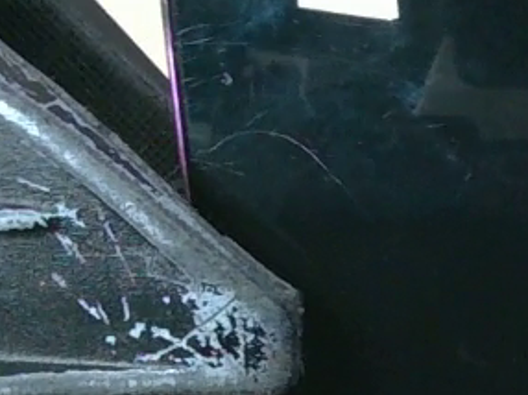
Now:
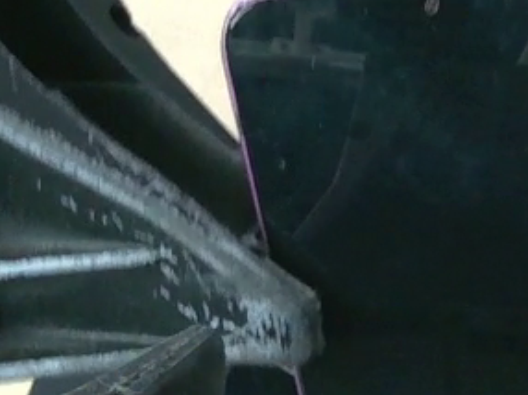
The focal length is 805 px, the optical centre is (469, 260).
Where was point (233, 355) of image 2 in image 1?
moved
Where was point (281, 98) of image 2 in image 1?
moved
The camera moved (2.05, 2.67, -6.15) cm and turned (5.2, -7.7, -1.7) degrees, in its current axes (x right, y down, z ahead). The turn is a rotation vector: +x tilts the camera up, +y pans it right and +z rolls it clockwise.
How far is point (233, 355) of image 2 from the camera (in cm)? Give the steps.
In image 1: it moved, so can't triangulate
Depth ≈ 16.1 cm
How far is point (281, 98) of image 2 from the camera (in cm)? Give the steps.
In image 1: it moved, so can't triangulate
Depth ≈ 15.4 cm
